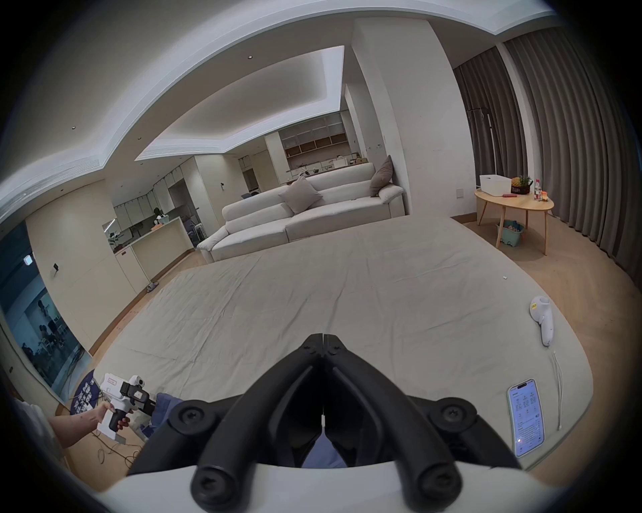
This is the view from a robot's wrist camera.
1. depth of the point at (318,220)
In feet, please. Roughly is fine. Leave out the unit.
7
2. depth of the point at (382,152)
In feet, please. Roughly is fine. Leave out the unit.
10
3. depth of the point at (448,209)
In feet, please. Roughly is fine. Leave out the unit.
5
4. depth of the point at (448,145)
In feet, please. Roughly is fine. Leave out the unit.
4
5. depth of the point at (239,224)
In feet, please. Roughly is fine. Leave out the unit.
9
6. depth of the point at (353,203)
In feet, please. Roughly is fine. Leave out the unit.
7
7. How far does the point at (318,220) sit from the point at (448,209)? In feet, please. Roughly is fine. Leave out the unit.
5
